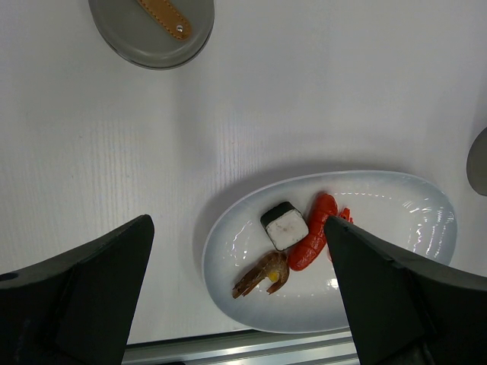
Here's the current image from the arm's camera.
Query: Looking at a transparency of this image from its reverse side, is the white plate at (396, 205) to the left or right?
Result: Left
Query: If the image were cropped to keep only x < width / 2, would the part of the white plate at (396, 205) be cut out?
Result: Yes
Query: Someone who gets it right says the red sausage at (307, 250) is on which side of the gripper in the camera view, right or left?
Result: Right
